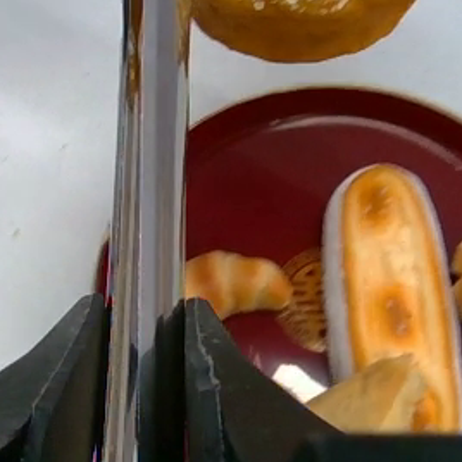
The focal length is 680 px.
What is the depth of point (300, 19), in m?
0.193
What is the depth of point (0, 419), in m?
0.082
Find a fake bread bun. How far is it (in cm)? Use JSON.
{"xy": [385, 269], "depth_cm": 39.8}
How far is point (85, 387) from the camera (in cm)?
10.4
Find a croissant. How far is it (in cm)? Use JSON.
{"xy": [238, 283], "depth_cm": 42.5}
